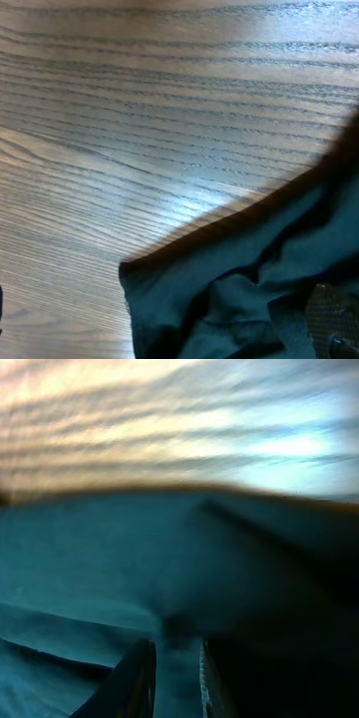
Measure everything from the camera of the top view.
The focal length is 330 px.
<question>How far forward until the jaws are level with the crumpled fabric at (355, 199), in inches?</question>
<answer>2.6 in</answer>
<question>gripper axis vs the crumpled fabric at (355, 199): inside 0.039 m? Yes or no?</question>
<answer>no</answer>
